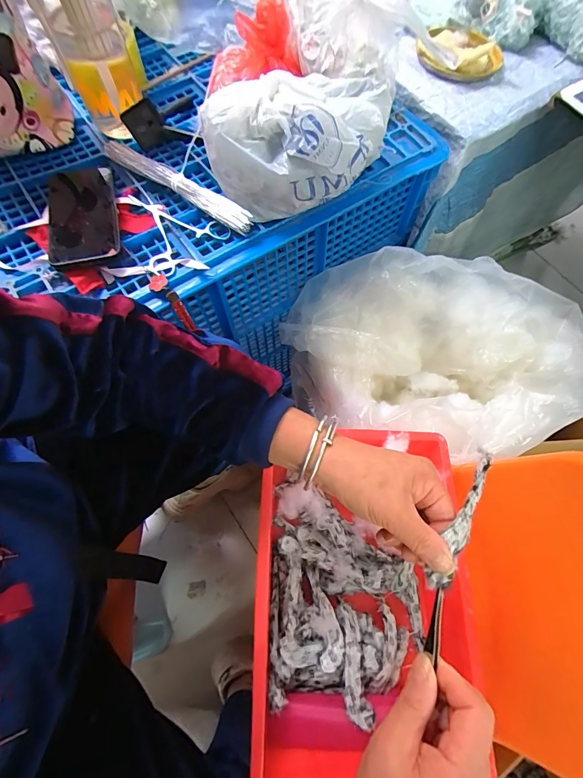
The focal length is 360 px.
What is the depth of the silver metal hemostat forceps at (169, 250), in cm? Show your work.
Opposite edges: (118, 199), (226, 238)
Actual span ≈ 14.9 cm
Apparent span = √((226 − 118)² + (238 − 199)²) = 115 px
Distance from the camera = focal length × actual span / apparent span = 360 × 14.9 / 115 = 46.6 cm
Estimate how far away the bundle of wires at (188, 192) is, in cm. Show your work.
Opposite edges: (105, 142), (252, 227)
Actual span ≈ 22.6 cm
Apparent span = √((252 − 105)² + (227 − 142)²) = 170 px
Distance from the camera = focal length × actual span / apparent span = 360 × 22.6 / 170 = 47.9 cm
